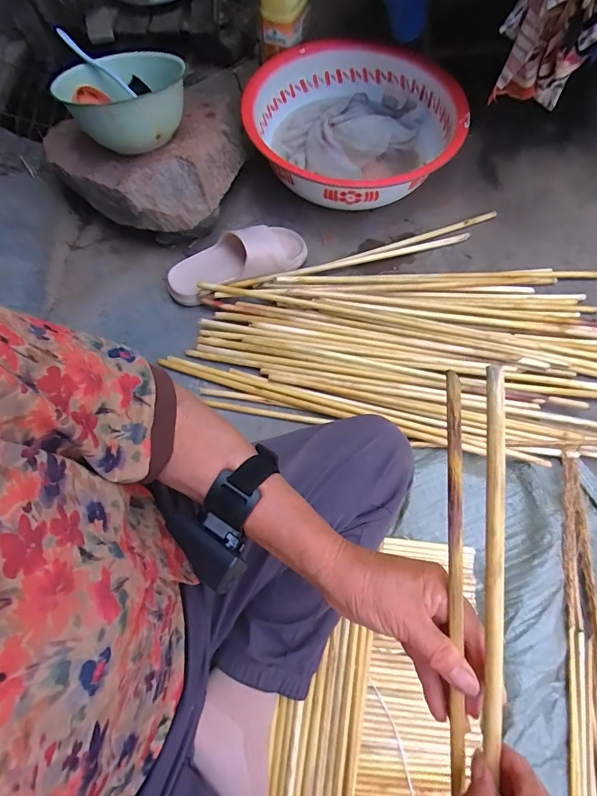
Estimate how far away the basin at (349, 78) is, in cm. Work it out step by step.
Endpoints: (241, 119), (471, 119)
Actual size: about 43.1 cm
Size in the image = 471 - 241 = 230 px
Focal length: about 420 px
Depth = focal length * actual size / size in the image = 420 * 43.1 / 230 = 78.7 cm
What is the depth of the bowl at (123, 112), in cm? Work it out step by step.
Endpoints: (50, 91), (183, 91)
Actual size: about 21.9 cm
Size in the image = 183 - 50 = 133 px
Depth = focal length * actual size / size in the image = 420 * 21.9 / 133 = 69.2 cm
